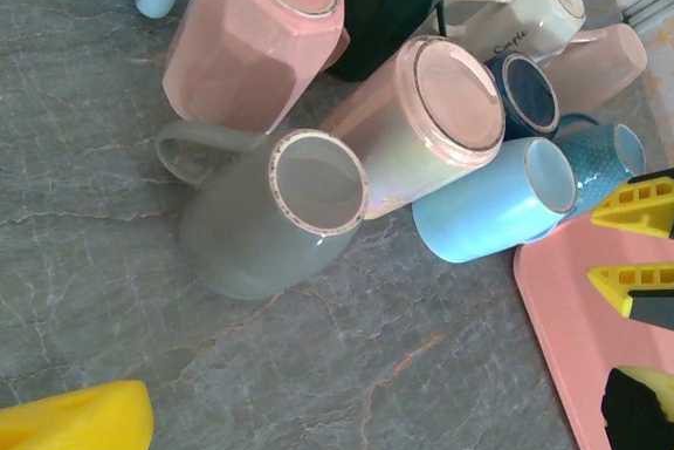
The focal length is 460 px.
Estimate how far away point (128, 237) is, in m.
0.255
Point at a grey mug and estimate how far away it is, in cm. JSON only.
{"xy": [272, 216], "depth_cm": 20.0}
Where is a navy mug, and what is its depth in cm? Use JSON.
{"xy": [529, 96], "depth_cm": 36.8}
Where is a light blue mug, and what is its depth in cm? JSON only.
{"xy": [508, 204], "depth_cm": 31.3}
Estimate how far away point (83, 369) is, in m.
0.227
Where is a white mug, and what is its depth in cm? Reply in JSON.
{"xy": [534, 16], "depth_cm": 39.3}
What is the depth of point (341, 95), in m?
0.369
